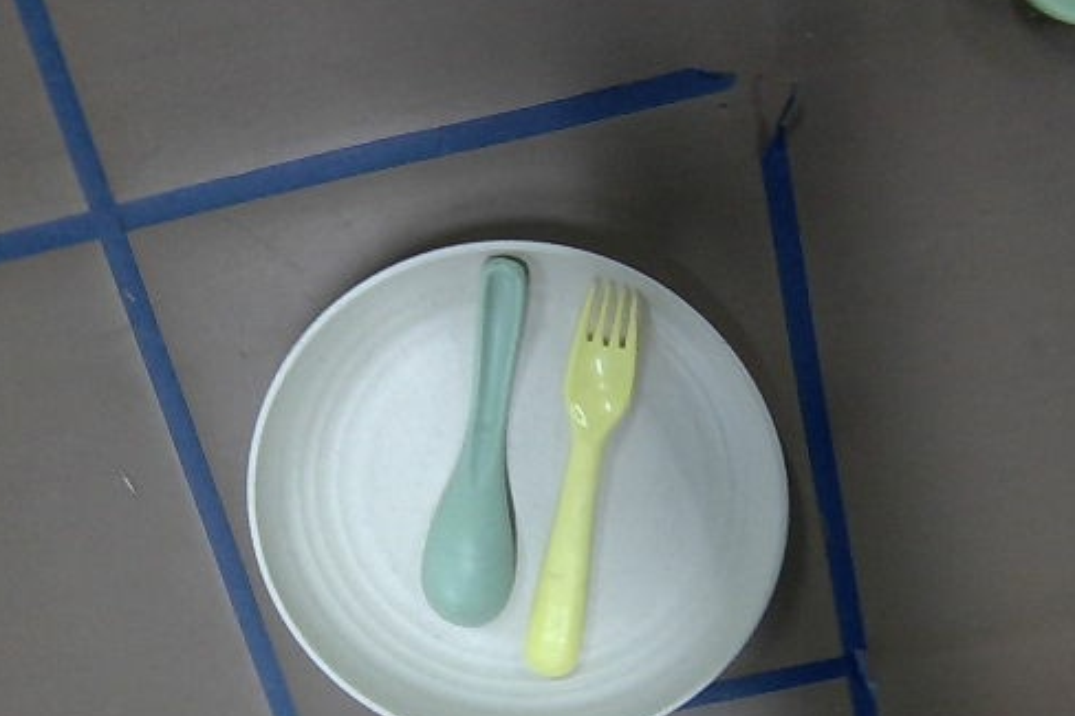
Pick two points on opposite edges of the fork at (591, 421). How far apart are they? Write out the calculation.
Actual span ≈ 16.2 cm
Opposite edges: (541, 673), (619, 284)
Span in the image = √((619 − 541)² + (673 − 284)²) = 397 px
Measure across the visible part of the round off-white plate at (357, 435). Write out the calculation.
Actual span ≈ 20.7 cm
Opposite edges: (249, 515), (786, 477)
Span in the image = √((786 − 249)² + (515 − 477)²) = 538 px
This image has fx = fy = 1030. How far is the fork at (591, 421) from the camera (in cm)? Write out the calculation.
Distance = focal length × actual span / span in the image = 1030 × 16.2 / 397 = 42.0 cm
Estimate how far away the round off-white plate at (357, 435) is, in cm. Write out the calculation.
Distance = focal length × actual span / span in the image = 1030 × 20.7 / 538 = 39.6 cm
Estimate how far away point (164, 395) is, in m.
0.397
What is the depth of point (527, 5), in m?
0.353
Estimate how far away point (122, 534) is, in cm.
41.5
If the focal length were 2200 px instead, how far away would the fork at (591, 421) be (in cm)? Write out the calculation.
Distance = focal length × actual span / span in the image = 2200 × 16.2 / 397 = 89.8 cm
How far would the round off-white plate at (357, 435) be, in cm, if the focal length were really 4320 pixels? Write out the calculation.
Distance = focal length × actual span / span in the image = 4320 × 20.7 / 538 = 166.2 cm
